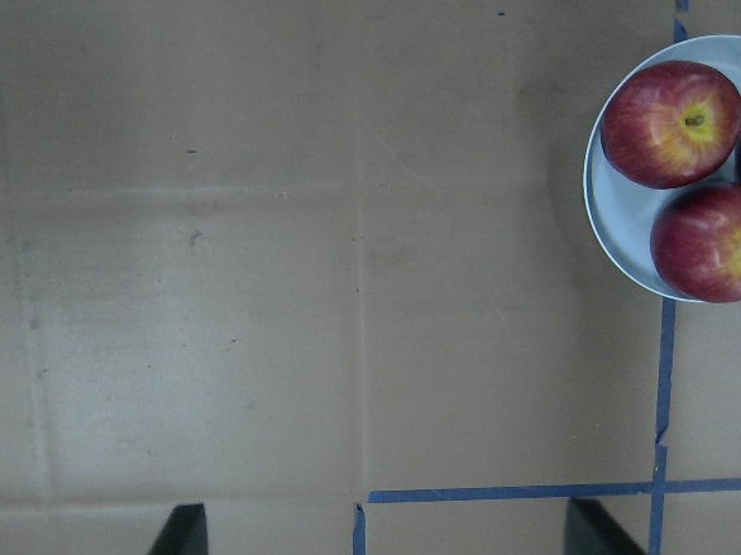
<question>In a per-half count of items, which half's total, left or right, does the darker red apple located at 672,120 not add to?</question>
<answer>Left.</answer>
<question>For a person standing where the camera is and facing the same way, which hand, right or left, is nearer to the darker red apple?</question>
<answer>Right.</answer>
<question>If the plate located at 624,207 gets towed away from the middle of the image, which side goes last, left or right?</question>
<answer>Left.</answer>
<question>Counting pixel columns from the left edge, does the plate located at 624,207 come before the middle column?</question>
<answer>No.</answer>
